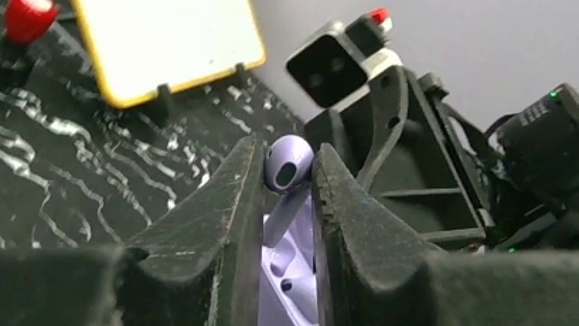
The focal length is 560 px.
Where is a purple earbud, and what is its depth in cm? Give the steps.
Position in the image: (290, 155)
Edges: (281, 192), (294, 135)
Size in the image = sqrt((294 - 281)^2 + (192 - 135)^2) = 58 px
Real size ≈ 1.5 cm
Distance = focal length * real size / size in the image = 560 * 1.5 / 58 = 14.5 cm
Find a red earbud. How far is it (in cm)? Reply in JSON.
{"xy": [31, 12], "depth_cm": 42.0}
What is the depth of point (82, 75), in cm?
51.9
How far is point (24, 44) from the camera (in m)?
0.442
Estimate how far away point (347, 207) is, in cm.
9.9
